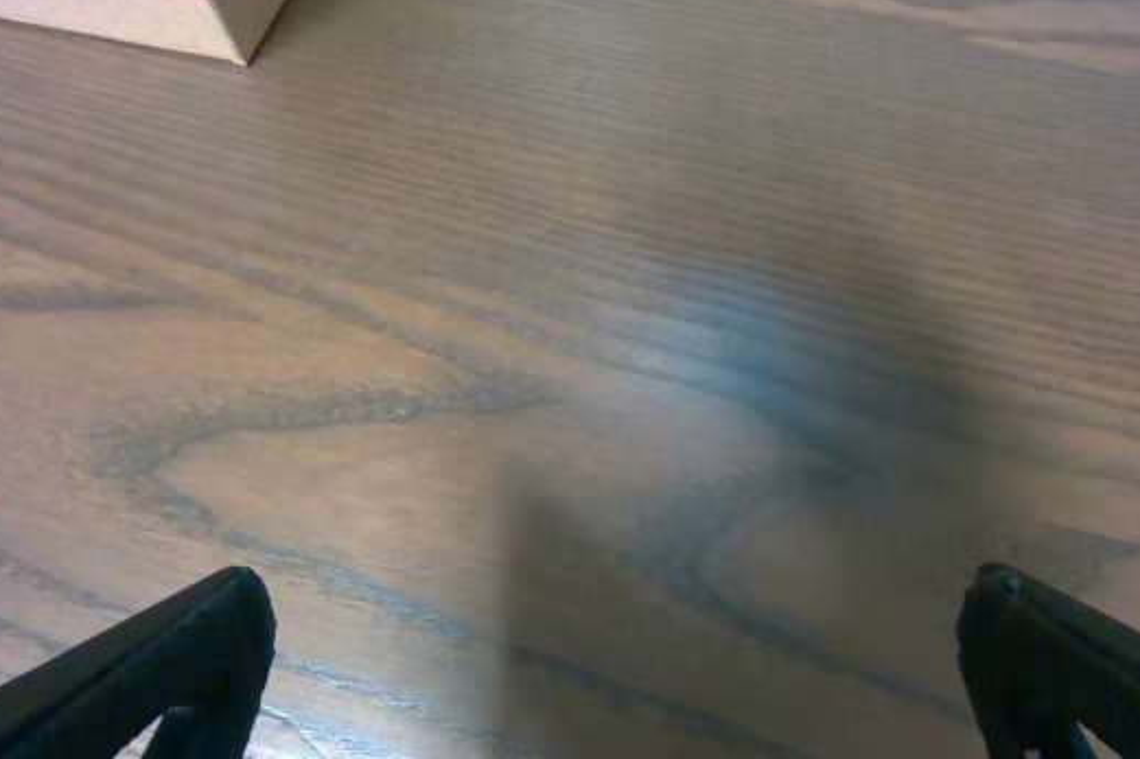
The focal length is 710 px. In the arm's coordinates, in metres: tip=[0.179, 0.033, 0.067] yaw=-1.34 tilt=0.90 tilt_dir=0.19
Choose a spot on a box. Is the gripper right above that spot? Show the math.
Box: pixel (180, 12)
Where the gripper would land: (593, 664)
Error right in the image ≈ -0.133 m
Error up in the image ≈ 0.185 m
Image right, in the arm's axes = (cos(yaw), sin(yaw)) = (cos(-1.34), sin(-1.34)) = (0.229, -0.973)
Image up, in the arm's axes = (-sin(yaw), cos(yaw)) = (0.973, 0.229)
Move = error right * image right + error up * image up = -0.133 * (0.229, -0.973) + 0.185 * (0.973, 0.229) = (0.150, 0.172) m
Goal = tip + move = (0.179, 0.033) + (0.150, 0.172) = (0.329, 0.205) m
Distance to move = sqrt(0.150^2 + 0.172^2) = 0.228 m
Lined up (within 0.02 m)? 0.228 >= 0.02, so no
